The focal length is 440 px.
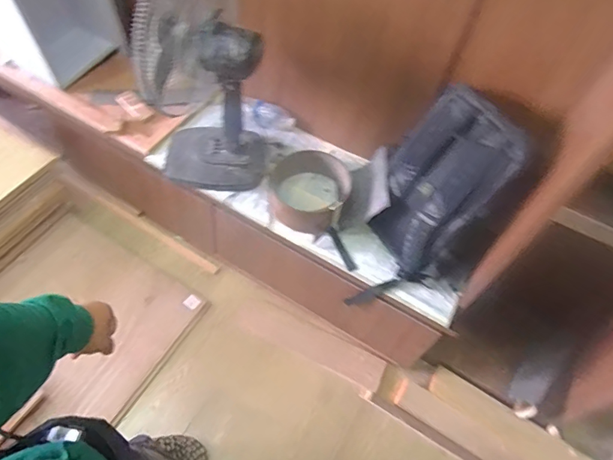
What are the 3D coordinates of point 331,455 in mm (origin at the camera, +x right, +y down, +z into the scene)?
(70, 663, 1344)

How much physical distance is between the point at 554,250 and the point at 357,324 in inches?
23.96

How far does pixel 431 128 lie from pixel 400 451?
0.935 meters

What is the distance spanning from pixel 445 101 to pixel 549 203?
1.092ft

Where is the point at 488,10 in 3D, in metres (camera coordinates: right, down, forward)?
(0.402, -0.489, 0.979)

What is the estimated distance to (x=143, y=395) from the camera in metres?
1.351

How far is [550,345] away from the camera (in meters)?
1.364

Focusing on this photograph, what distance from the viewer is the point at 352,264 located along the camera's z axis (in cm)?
122.5

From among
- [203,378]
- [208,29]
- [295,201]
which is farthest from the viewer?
[203,378]

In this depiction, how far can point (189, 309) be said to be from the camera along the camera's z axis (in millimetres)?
1509

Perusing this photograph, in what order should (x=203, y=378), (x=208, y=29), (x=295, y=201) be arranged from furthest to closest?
(x=203, y=378) → (x=295, y=201) → (x=208, y=29)

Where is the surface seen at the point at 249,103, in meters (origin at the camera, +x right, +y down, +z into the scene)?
(-0.195, -0.431, 1.453)

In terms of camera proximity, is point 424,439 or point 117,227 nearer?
point 424,439

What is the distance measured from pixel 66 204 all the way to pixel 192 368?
83.5 centimetres

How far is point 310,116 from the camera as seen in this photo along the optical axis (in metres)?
1.438

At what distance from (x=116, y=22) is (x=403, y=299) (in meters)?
1.549

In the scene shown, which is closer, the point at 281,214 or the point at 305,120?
the point at 281,214

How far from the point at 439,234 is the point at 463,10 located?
527mm

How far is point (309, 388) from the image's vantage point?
56.69 inches

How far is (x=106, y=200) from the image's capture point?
174.4cm

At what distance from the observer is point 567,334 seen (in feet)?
4.361

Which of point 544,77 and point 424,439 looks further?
point 424,439

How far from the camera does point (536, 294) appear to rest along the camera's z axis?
1.374 meters
